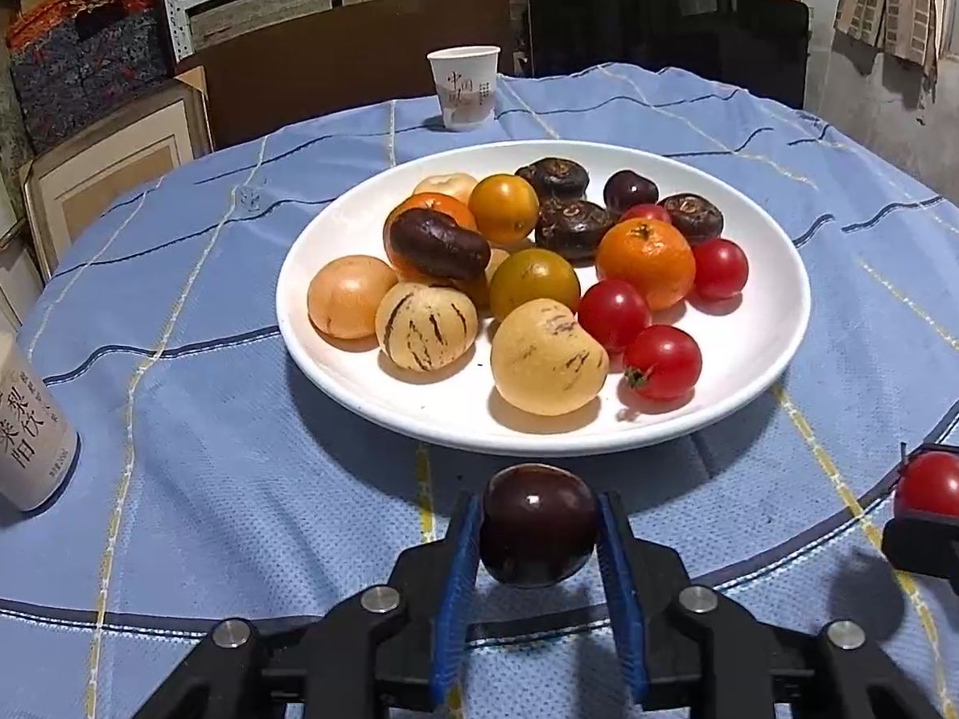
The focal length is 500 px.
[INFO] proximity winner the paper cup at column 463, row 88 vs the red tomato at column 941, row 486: the red tomato
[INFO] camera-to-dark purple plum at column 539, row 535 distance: 104mm
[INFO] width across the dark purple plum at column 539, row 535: 27mm
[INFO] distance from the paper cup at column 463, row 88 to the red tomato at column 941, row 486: 480mm
